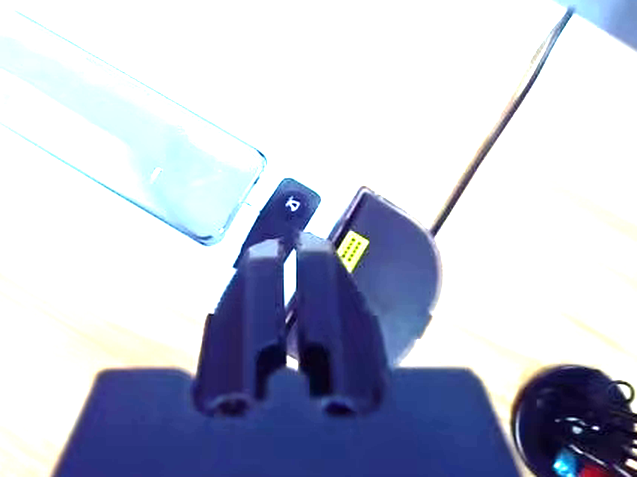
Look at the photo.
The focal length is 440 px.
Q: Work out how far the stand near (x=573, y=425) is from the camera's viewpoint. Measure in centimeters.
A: Roughly 40.2 centimetres.
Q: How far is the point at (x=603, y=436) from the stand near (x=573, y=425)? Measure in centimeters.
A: Around 2.4 centimetres, point to point.
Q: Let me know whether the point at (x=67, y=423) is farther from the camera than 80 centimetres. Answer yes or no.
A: no
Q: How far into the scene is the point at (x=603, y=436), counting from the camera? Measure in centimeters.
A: It's 39.6 centimetres away.
